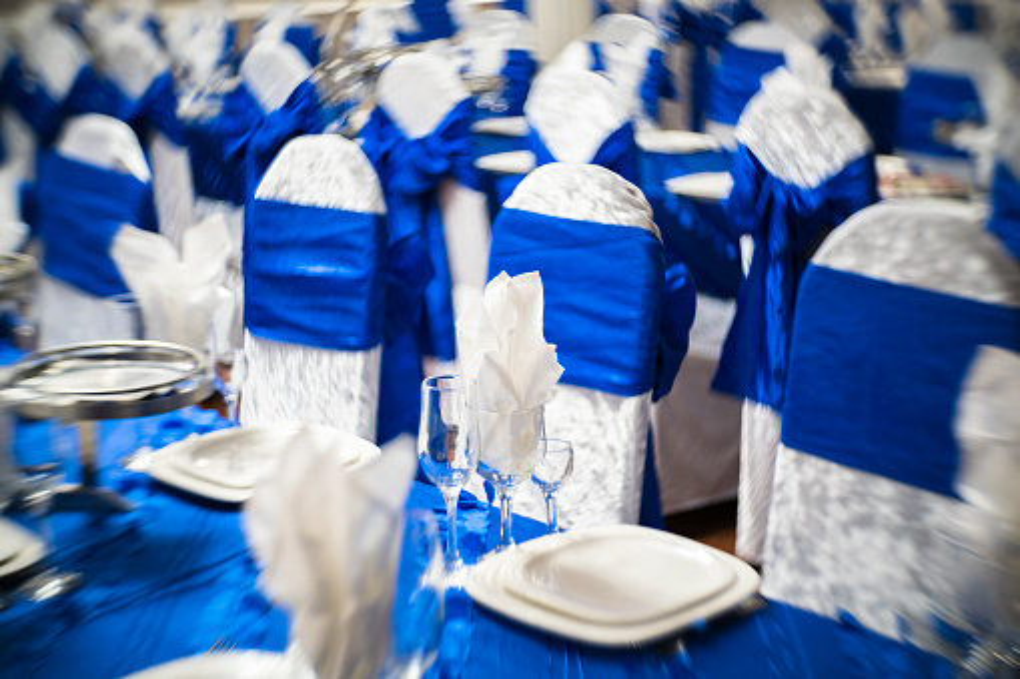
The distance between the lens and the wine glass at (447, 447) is 148 cm.
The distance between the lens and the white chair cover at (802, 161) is 217 cm.
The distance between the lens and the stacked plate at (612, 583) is 143 cm.
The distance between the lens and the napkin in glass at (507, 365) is 145 cm.
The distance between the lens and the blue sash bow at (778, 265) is 230 cm.
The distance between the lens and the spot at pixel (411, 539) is 121 cm.
